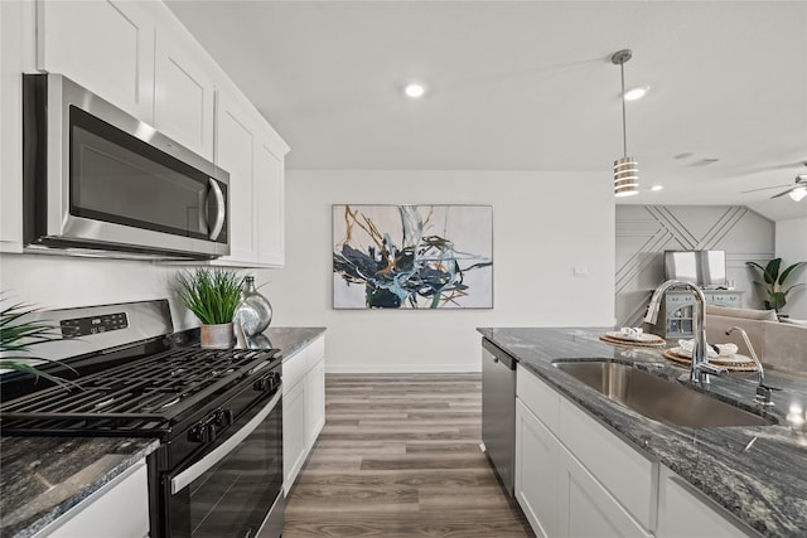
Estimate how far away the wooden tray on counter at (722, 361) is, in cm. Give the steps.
Endpoints: (662, 354), (755, 365)
True span ≈ 37.1 cm
Apparent span = √((755 − 662)² + (365 − 354)²) = 94 px
Focal length ≈ 360 px
Depth = focal length × true span / apparent span = 360 × 37.1 / 94 = 142.1 cm
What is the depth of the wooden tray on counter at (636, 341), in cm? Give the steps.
Endpoints: (600, 336), (665, 342)
True span ≈ 36.8 cm
Apparent span = √((665 − 600)² + (342 − 336)²) = 65 px
Depth = focal length × true span / apparent span = 360 × 36.8 / 65 = 203.8 cm
